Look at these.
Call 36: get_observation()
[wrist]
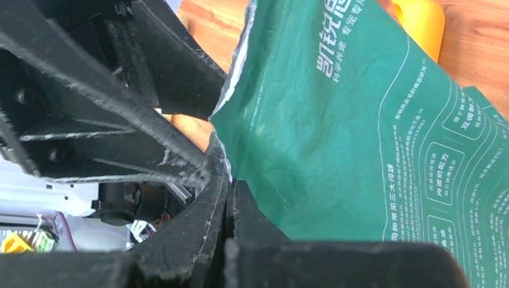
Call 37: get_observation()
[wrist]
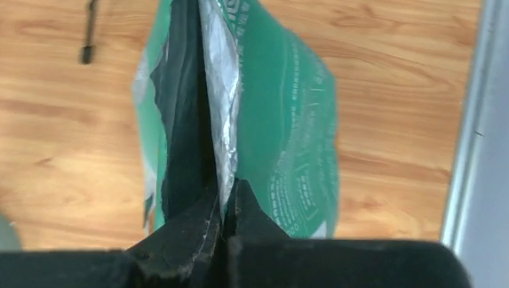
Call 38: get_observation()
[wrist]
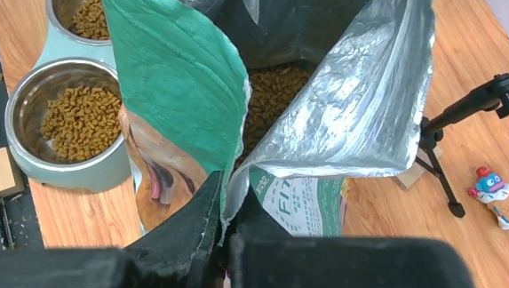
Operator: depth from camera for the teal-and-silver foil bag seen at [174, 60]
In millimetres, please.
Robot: 126
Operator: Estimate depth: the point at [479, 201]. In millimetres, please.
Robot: 501
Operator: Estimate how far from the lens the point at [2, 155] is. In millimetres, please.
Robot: 432
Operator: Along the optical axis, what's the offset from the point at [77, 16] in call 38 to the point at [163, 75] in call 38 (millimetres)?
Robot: -348
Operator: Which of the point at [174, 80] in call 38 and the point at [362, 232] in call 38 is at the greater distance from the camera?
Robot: point at [362, 232] in call 38
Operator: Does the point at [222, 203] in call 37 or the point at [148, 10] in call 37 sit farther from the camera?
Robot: point at [148, 10] in call 37
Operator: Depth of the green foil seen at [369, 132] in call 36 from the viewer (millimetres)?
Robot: 179
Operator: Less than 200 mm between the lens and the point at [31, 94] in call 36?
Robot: yep
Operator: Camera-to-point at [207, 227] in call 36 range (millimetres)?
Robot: 94
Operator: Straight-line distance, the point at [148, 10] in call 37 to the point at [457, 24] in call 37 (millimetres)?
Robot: 377
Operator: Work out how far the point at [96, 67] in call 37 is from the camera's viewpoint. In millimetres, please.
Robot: 448
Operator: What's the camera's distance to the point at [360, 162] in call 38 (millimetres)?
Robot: 108
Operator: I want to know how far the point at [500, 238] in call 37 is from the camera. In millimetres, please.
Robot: 474
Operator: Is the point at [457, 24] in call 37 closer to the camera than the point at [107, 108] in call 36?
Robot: nope
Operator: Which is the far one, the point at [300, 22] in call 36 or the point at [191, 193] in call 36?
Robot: point at [191, 193] in call 36
